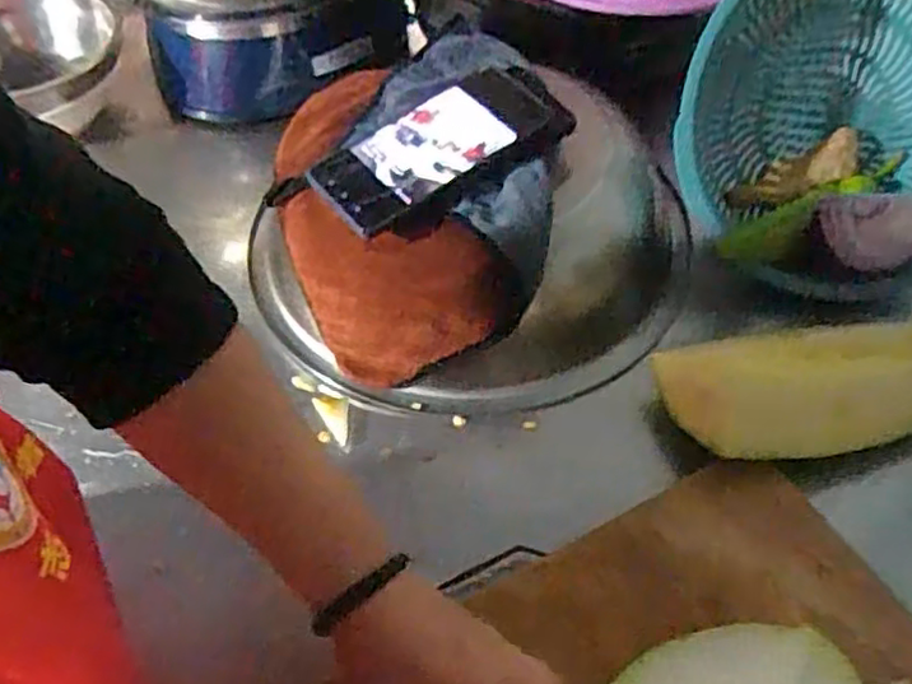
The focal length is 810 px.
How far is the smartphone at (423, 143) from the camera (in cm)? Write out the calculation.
Opposite edges: (334, 213), (545, 89)
Physical size across the view ≈ 17.6 cm
Apparent size = √((545 − 334)² + (213 − 89)²) = 245 px
Distance = focal length × physical size / apparent size = 810 × 17.6 / 245 = 58.2 cm
